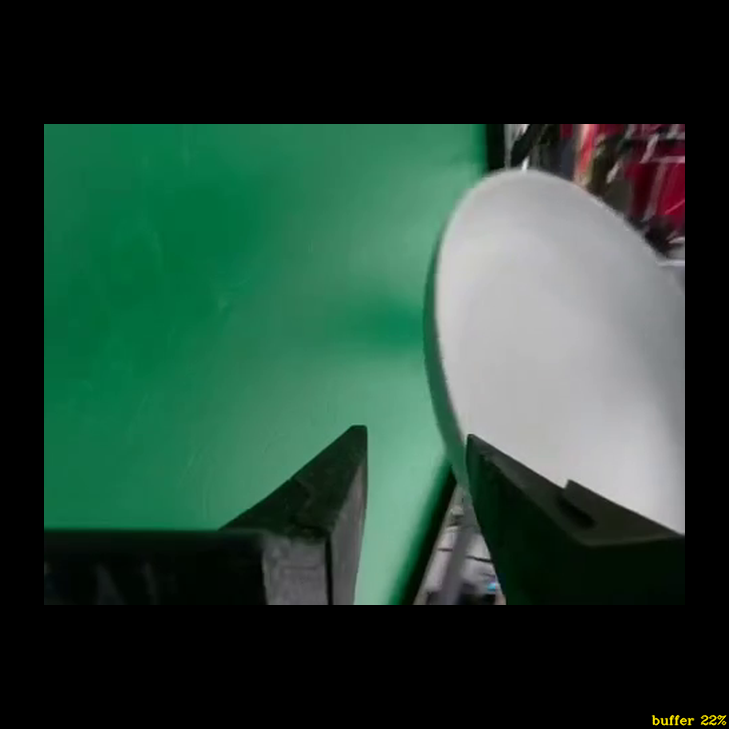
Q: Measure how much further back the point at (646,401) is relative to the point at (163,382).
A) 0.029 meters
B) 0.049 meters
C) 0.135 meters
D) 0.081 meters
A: D
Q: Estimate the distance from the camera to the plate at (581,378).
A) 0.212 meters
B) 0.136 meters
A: A
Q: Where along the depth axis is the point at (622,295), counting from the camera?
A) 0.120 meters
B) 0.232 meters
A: B
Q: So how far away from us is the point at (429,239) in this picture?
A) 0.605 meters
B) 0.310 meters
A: B
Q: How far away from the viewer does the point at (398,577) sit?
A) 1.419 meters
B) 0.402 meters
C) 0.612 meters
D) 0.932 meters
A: B
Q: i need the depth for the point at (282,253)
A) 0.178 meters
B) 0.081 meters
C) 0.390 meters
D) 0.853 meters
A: A
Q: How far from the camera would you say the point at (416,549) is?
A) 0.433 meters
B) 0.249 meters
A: A
